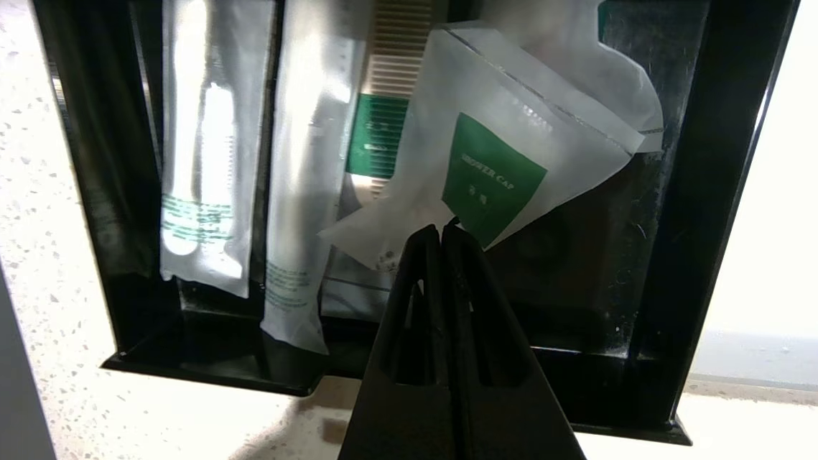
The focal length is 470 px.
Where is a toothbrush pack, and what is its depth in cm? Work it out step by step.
Location: (200, 165)
Edges: (165, 147), (260, 149)
Size in pixels = √((260 - 165)² + (149 - 147)²) = 95 px
True size ≈ 3.4 cm
Distance from the camera = focal length · true size / size in pixels = 470 · 3.4 / 95 = 16.8 cm
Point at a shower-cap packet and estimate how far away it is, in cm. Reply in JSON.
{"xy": [509, 154], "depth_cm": 14.1}
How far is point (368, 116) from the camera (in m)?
0.162
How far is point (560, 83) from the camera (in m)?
0.134
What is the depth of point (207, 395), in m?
0.239
